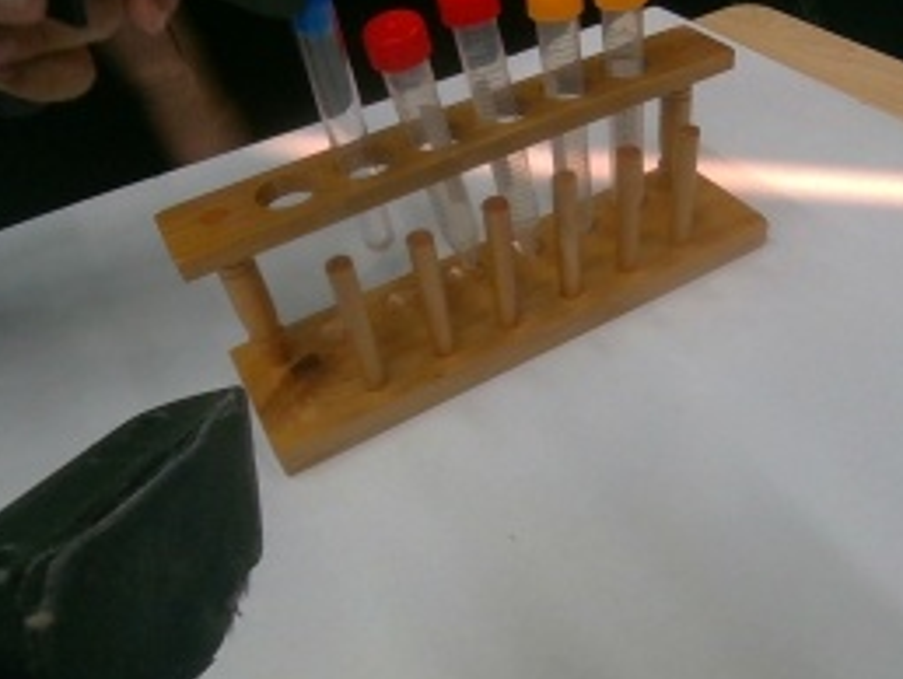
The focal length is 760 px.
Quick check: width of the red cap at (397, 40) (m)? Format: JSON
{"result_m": 0.021}
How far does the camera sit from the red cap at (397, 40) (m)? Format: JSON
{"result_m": 0.248}
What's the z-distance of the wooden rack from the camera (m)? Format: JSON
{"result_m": 0.307}
